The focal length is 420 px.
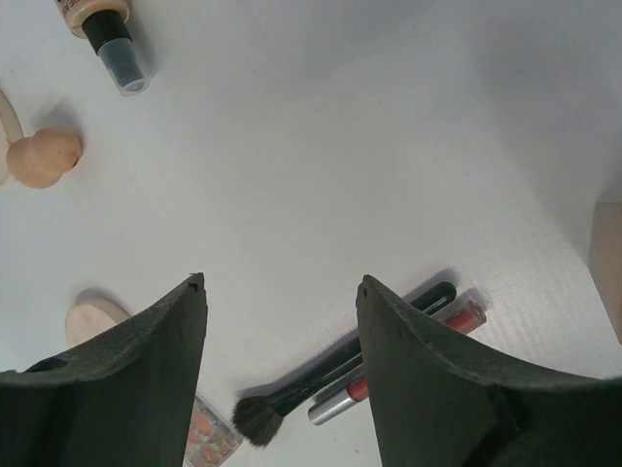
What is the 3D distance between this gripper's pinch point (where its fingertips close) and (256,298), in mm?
130

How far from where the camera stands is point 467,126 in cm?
19.4

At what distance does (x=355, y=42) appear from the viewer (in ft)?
0.659

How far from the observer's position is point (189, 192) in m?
0.269

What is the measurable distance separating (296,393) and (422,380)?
0.693 feet

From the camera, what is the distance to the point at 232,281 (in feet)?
0.911

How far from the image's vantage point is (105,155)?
290 mm

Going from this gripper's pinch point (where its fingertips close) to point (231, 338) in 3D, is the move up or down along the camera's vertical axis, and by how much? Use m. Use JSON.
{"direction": "down", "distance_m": 0.057}

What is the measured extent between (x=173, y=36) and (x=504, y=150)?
0.622ft

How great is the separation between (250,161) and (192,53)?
0.070m

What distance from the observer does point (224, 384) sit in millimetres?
313

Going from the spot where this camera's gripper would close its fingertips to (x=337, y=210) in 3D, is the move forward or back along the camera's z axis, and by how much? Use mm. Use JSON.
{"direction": "forward", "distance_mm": 83}

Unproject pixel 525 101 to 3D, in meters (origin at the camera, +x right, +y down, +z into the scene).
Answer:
(0.091, -0.056, 0.182)

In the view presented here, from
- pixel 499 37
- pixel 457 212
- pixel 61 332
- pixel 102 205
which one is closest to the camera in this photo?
pixel 499 37

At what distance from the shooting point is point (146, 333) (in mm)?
90

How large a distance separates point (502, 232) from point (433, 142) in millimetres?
53

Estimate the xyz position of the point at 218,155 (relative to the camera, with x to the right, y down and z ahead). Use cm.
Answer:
(-5.7, -4.7, 25.2)

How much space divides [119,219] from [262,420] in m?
0.179

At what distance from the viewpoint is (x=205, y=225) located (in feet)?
0.893

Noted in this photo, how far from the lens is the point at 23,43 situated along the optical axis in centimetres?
29.0

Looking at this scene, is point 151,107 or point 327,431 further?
point 327,431

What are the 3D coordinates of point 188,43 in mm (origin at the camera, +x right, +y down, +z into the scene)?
(-71, -109, 236)

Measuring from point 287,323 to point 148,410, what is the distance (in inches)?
7.48

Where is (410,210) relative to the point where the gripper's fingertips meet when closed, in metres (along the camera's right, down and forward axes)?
(0.061, -0.029, 0.067)

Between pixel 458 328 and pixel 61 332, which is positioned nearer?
pixel 458 328

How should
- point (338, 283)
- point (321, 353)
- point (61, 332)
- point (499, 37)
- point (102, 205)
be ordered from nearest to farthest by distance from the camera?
point (499, 37)
point (338, 283)
point (321, 353)
point (102, 205)
point (61, 332)

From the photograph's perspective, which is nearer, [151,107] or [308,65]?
[308,65]
